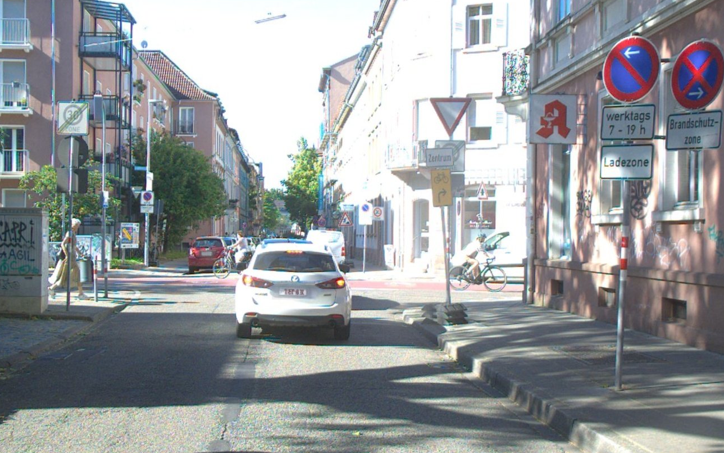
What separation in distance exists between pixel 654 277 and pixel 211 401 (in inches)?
282

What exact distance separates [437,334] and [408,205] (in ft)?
81.9

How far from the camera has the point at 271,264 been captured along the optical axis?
1373cm

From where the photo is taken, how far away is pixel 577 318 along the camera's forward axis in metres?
15.3

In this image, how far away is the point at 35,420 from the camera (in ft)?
25.3

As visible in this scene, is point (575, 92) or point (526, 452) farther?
point (575, 92)

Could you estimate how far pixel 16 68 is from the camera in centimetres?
4082

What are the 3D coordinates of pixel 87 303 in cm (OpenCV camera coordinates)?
(-586, 156, 1905)

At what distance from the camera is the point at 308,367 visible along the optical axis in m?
11.2

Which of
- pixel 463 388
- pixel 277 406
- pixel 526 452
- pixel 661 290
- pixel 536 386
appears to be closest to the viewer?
pixel 526 452

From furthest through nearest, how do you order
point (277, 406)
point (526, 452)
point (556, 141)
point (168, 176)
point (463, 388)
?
point (168, 176) > point (556, 141) > point (463, 388) > point (277, 406) > point (526, 452)

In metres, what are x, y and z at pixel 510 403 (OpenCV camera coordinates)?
(1.49, 1.69, 9.19)

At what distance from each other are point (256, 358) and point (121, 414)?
3.98 meters

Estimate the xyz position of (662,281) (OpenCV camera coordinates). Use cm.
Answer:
(414, 72, 1276)

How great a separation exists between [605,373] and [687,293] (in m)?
3.00

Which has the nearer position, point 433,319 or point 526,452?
point 526,452

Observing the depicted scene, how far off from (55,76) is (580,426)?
123 ft

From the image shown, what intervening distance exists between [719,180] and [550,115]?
5028 millimetres

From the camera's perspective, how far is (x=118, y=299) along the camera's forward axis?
2062 centimetres

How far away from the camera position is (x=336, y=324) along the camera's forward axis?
45.4 ft

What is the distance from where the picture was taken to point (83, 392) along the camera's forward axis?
29.9 feet

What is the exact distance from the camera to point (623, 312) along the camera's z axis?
14.2 m

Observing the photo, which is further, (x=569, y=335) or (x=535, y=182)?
(x=535, y=182)
